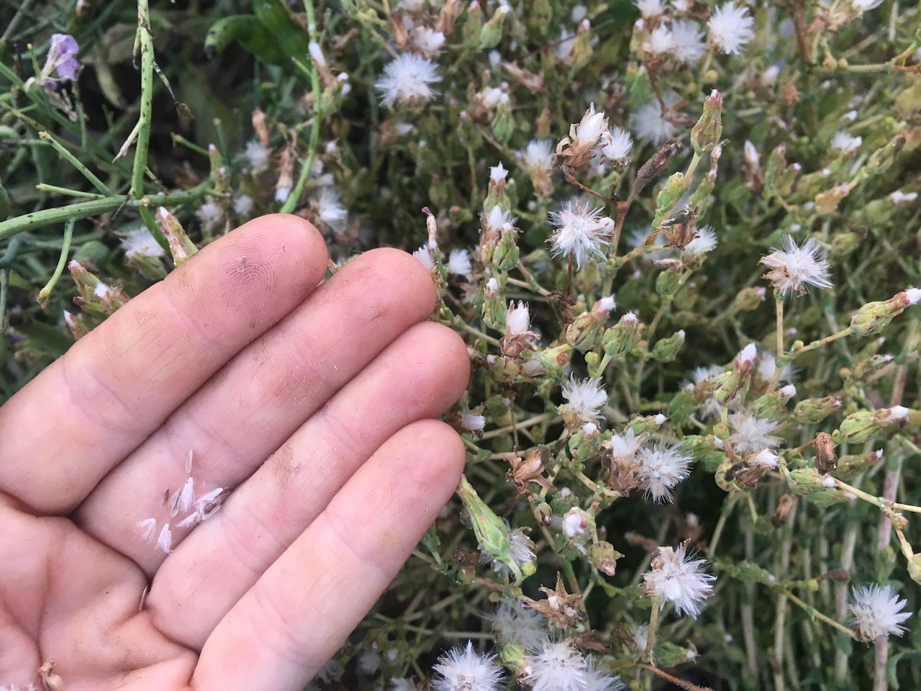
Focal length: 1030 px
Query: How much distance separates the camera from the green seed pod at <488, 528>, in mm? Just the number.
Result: 208
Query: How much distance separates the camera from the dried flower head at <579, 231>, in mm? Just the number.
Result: 220
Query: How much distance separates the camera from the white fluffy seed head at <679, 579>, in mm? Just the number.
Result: 214
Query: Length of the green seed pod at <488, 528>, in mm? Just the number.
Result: 24
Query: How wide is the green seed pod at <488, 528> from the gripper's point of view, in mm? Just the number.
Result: 6
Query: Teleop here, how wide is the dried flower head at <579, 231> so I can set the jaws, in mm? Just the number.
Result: 14
